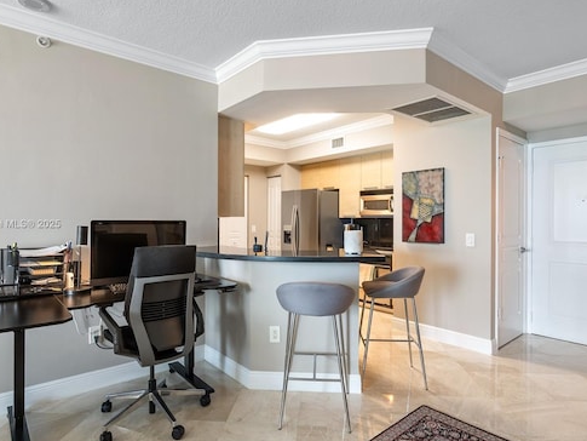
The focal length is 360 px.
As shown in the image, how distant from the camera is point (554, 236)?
3874mm

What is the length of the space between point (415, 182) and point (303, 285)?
237 centimetres

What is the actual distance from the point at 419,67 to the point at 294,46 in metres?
0.93

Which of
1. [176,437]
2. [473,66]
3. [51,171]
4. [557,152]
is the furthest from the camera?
[557,152]

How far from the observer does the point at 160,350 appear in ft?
7.08

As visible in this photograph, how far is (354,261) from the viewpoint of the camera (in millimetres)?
2523

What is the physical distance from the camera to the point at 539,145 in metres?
3.97

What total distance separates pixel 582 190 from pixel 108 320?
175 inches

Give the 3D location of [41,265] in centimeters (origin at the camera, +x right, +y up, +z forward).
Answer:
(-160, -29, 229)

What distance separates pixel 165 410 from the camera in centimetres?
216

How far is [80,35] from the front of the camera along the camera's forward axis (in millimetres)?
2645

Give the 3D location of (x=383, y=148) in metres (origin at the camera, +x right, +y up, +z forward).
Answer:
(1.23, 0.99, 4.97)

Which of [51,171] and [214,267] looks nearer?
[51,171]

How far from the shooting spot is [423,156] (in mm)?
3984

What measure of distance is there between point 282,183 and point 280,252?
3.70 meters

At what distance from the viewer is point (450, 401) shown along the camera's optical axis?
2.54 meters

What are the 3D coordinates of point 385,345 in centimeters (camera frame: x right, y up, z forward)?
(93, -127, 366)

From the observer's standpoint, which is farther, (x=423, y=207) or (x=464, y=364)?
(x=423, y=207)

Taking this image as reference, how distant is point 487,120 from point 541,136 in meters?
0.99

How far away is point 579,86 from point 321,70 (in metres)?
2.32

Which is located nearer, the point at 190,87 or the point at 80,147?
the point at 80,147

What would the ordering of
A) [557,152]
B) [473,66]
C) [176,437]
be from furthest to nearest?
[557,152] > [473,66] > [176,437]

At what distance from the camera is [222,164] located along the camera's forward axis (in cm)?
364
